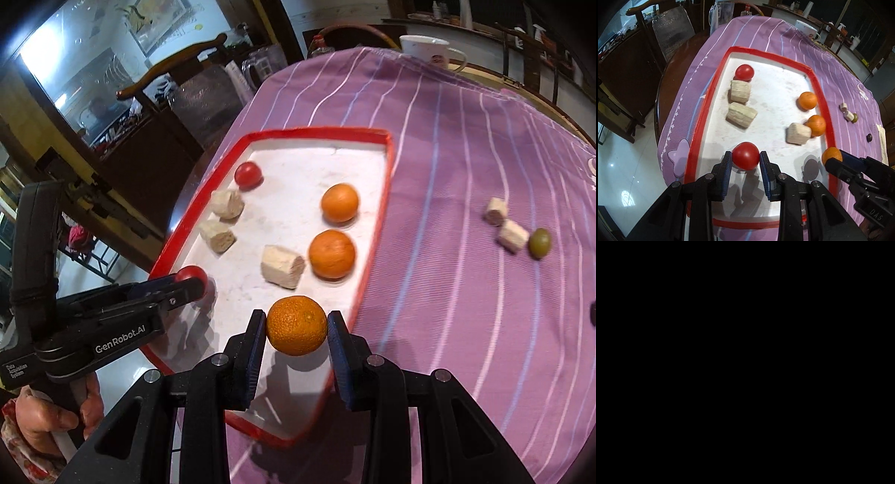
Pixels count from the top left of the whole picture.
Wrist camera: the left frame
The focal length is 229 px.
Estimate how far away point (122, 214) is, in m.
0.909
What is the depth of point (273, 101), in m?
0.311
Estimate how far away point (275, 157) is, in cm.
28.0
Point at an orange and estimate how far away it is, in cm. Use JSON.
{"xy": [297, 325], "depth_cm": 10.9}
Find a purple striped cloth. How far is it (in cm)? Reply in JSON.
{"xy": [466, 156], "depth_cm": 19.0}
